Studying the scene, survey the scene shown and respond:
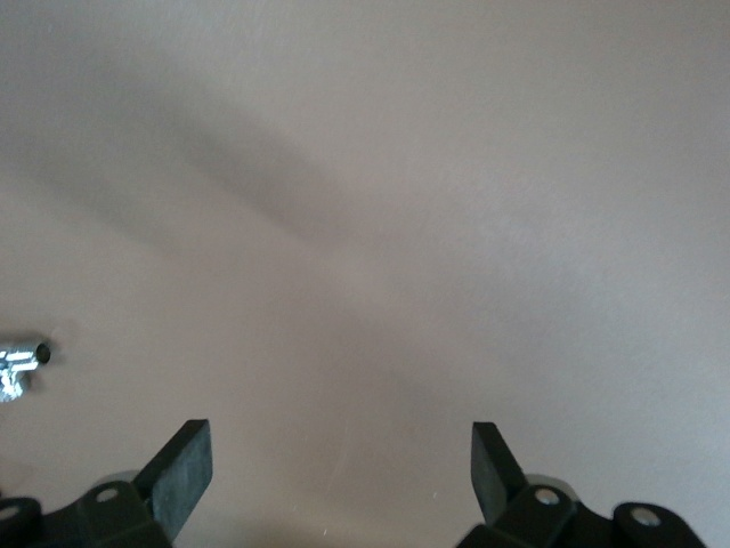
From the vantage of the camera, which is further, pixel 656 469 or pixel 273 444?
pixel 656 469

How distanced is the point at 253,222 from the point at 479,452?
0.631 feet

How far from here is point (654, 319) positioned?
0.308m

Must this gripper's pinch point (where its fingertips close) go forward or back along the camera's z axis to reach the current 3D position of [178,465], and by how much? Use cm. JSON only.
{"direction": "back", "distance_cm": 4.0}

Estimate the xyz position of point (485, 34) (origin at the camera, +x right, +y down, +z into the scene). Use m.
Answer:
(0.064, -0.135, 0.242)

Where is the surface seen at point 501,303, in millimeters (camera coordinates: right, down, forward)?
(90, 16, 299)

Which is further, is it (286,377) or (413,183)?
(286,377)

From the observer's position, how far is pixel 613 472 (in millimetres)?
355

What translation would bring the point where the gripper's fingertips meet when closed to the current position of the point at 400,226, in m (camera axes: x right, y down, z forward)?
(0.031, -0.095, 0.113)

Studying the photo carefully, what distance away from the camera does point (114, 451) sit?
1.067 feet

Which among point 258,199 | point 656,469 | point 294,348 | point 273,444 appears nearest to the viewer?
point 258,199

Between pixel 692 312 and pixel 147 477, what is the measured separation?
346 millimetres

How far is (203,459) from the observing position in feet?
0.474

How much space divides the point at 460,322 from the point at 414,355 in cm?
3.9

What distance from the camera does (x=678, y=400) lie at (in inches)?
13.13

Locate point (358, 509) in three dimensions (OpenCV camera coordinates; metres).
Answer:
(-0.008, 0.187, 0.356)

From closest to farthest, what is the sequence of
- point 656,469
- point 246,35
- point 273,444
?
point 246,35 < point 273,444 < point 656,469

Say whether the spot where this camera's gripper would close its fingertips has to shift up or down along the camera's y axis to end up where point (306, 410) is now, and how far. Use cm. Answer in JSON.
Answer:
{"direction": "down", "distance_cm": 3.3}

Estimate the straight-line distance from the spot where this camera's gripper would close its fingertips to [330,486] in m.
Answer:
0.209

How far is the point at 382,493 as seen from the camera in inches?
13.81

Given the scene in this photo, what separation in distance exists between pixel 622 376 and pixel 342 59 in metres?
0.290

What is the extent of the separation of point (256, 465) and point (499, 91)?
12.13 inches

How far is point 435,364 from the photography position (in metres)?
0.312

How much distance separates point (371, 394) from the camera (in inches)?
12.54

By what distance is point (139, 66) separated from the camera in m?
0.240

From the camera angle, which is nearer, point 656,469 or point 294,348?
point 294,348

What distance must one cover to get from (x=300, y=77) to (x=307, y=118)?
22 mm
